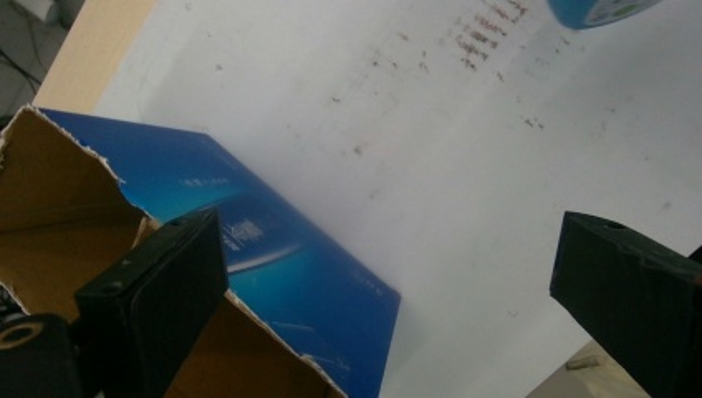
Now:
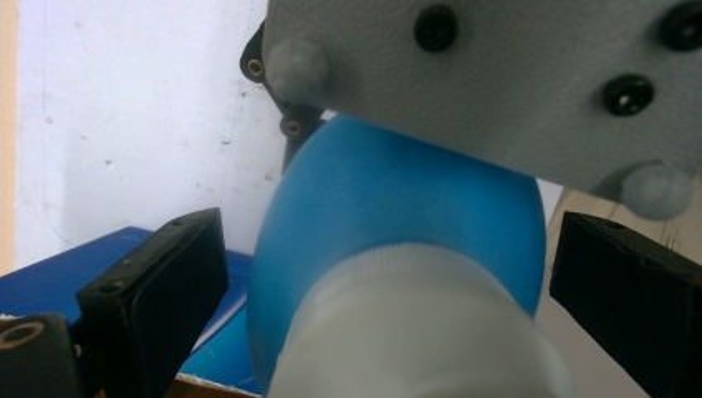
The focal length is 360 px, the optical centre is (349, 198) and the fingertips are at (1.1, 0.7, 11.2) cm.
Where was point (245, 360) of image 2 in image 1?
[289, 303]
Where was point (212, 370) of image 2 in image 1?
[252, 299]
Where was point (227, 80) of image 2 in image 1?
[366, 43]
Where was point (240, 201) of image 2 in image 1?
[320, 159]
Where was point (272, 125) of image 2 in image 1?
[387, 103]
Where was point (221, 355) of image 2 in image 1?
[263, 288]
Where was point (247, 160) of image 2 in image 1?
[347, 124]
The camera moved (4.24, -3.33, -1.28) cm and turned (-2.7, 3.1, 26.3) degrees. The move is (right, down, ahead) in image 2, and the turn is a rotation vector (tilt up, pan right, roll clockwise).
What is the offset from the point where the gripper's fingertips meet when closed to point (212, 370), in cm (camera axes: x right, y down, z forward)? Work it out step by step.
In image 1: (252, 299)
Lens distortion: small
With the camera's turn undone = (252, 299) rotated by (2.7, -3.1, -26.3) degrees = (284, 319)
Shift in x = 284 − 212 = 72 px
Pixels from centre = 284 − 349 = -65 px
Depth = (focal length × move right − pixels from centre × move ahead) / shift = (360 × 4.24 − (-65) × (-1.28)) / 72 = (1526.4 − 83.2) / 72 = 1443.2 / 72 = 20.0 cm
Right of the camera = (x − centre x) × depth / focal length = (212 − 349) × 20.0 / 360 = -7.6 cm
Down from the camera = (y − centre y) × depth / focal length = (370 − 198) × 20.0 / 360 = 9.6 cm
From the fingertips = (right, down, depth) − fingertips = (-7.6, 9.6, 20.0) − (1.1, 0.7, 11.2) = (-8.7, 8.9, 8.8) cm
Between the fingers? no
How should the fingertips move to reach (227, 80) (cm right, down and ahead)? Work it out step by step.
In image 1: (366, 43)
Lens distortion: small
With the camera's turn undone = (366, 43) rotated by (2.7, -3.1, -26.3) degrees = (271, 36)
Shift in x = 271 − 227 = 44 px
Pixels from centre = 271 − 349 = -78 px
Depth = (focal length × move right − pixels from centre × move ahead) / shift = (360 × 4.24 − (-78) × (-1.28)) / 44 = (1526.4 − 99.84) / 44 = 1426.56 / 44 = 32.4 cm
Right of the camera ≈ -11.1 cm
Down from the camera ≈ -10.8 cm
From the fingertips = (right, down, depth) − fingertips = (-11.1, -10.8, 32.4) − (1.1, 0.7, 11.2) = (-12.2, -11.5, 21.2) cm
Between the fingers? no
